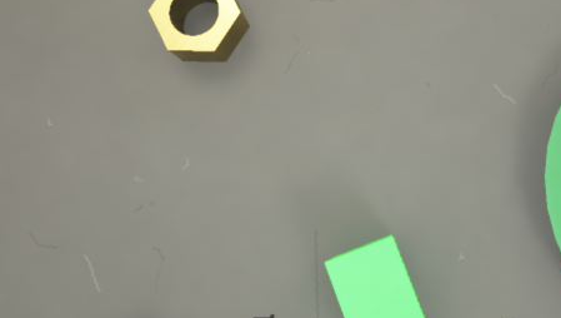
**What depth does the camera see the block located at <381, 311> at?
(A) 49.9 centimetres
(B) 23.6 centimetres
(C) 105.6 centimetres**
B

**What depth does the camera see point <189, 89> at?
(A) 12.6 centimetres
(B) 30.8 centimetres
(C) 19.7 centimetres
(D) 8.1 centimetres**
B

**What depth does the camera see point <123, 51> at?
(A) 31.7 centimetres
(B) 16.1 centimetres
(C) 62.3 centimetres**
A

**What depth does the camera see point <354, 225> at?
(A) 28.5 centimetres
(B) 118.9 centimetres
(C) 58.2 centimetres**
A

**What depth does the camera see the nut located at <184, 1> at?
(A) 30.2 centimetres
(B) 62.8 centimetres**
A

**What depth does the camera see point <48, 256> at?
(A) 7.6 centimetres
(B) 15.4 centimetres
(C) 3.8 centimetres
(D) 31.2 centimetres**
D

